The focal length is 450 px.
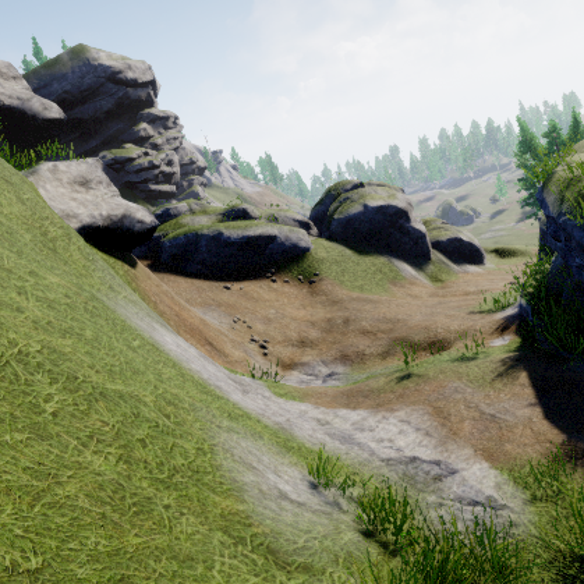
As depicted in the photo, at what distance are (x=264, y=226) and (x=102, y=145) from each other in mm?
52146

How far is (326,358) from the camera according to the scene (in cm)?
1407

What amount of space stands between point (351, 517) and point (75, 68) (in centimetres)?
6653

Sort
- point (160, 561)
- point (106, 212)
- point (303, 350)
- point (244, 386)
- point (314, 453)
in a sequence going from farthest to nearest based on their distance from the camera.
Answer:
point (303, 350) > point (106, 212) > point (244, 386) > point (314, 453) > point (160, 561)

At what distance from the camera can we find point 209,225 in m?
20.1

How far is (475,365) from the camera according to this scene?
9.18 m

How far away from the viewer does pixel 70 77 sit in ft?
186

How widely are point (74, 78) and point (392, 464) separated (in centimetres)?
6450

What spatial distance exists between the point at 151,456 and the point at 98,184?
30.0ft

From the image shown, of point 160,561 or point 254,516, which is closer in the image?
point 160,561

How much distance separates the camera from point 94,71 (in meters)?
57.6

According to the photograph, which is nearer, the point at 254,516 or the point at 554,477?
the point at 254,516

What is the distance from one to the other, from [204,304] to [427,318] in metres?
7.96

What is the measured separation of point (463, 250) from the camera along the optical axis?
27100mm

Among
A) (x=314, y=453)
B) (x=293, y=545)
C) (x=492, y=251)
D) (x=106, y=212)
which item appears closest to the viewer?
(x=293, y=545)

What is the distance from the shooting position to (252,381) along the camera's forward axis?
10.2 metres

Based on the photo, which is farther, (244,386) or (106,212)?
(106,212)

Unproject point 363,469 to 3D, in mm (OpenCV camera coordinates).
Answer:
(1102, 2598, 6967)

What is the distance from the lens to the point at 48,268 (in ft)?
22.1

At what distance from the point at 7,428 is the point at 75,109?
6558 cm

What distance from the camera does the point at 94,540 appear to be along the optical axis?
3181 mm

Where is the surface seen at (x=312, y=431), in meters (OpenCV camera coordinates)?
(0.41, 2.39, 8.18)

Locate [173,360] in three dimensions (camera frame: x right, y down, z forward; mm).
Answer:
(-1724, 968, 7070)
